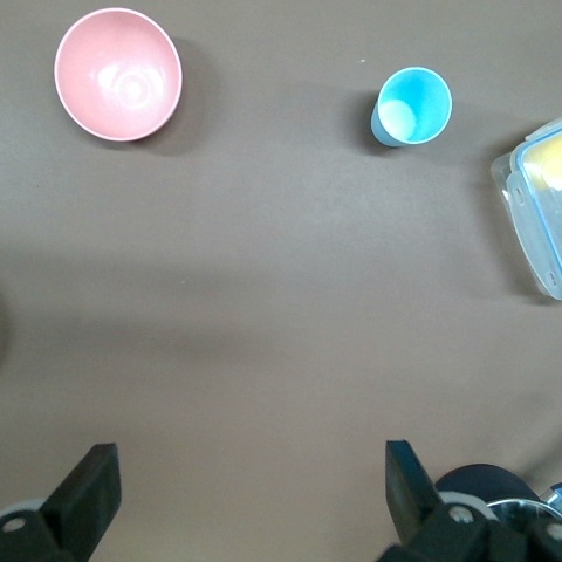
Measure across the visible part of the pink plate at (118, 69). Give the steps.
True size ≈ 13.4 cm
Edges: (55, 74), (182, 74)
Apparent size = 182 − 55 = 127 px
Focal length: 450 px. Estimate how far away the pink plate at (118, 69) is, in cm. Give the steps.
Distance = focal length × true size ÷ apparent size = 450 × 13.4 ÷ 127 = 47.5 cm
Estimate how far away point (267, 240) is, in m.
0.553
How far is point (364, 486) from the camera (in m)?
0.597
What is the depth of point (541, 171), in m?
0.478
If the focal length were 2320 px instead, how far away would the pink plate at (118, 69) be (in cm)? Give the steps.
Distance = focal length × true size ÷ apparent size = 2320 × 13.4 ÷ 127 = 244.8 cm
